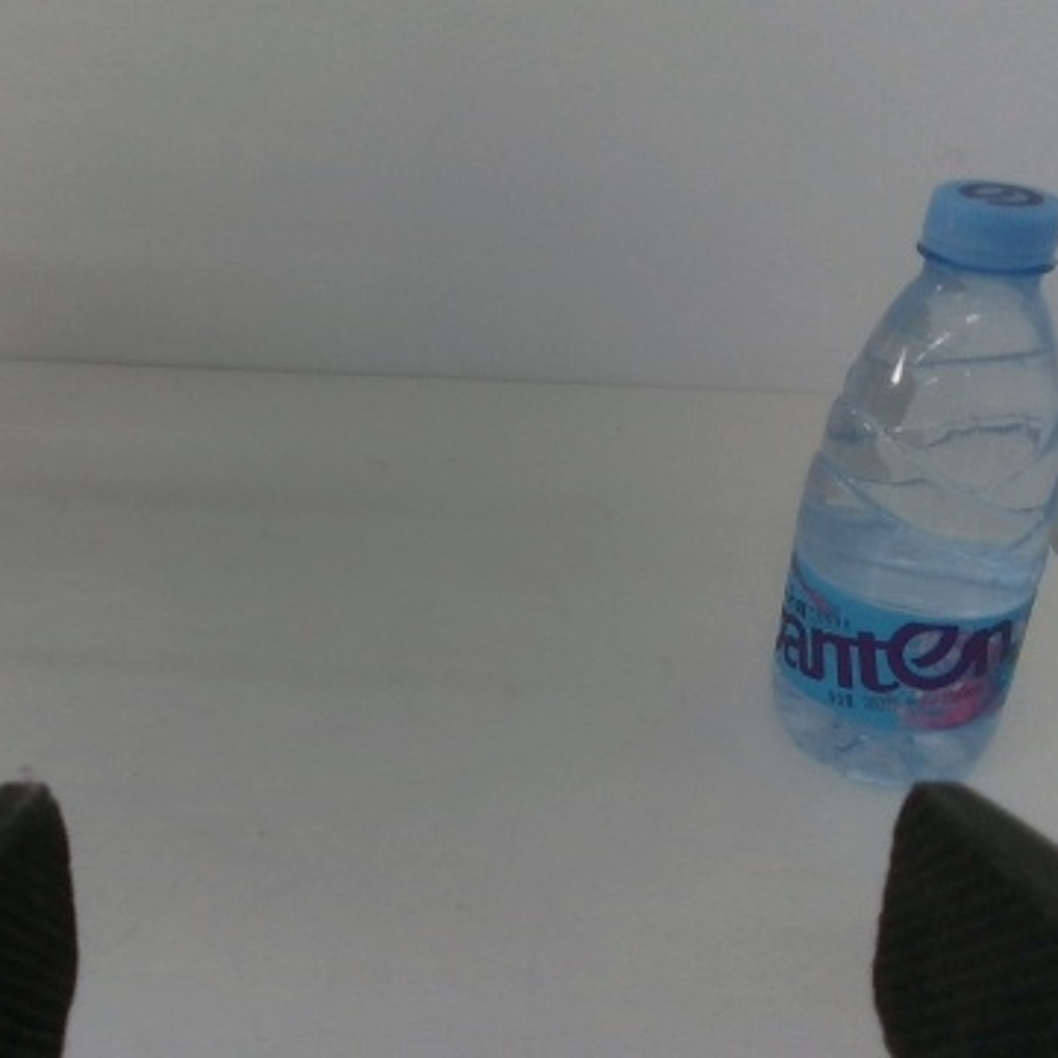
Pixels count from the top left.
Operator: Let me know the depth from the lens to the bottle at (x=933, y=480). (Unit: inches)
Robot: Estimated at 13.6 inches.
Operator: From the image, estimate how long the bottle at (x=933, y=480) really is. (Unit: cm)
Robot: I'd say 16.5 centimeters.
